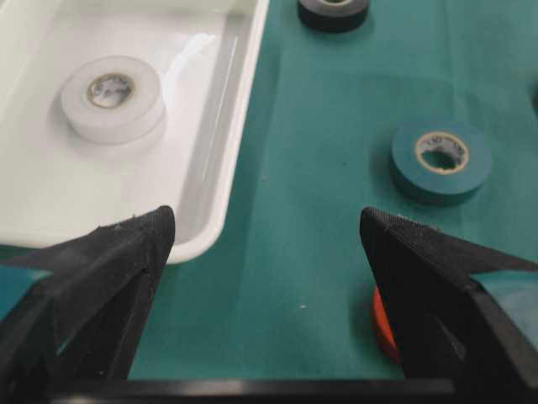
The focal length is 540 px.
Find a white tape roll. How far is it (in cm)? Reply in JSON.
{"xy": [113, 104], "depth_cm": 41.2}
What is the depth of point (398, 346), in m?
0.135
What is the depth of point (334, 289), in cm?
35.1
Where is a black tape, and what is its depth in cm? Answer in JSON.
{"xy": [328, 16], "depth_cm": 46.6}
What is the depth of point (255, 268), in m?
0.359
